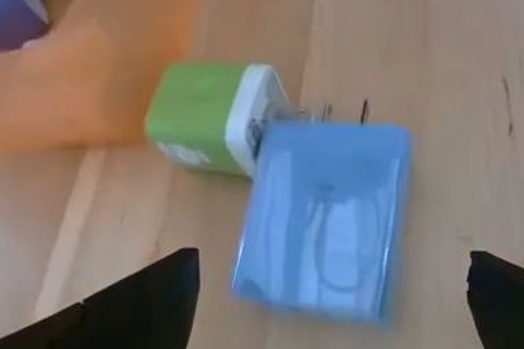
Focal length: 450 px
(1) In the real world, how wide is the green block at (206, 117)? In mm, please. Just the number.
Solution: 40
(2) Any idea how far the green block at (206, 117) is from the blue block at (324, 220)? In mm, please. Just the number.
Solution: 52
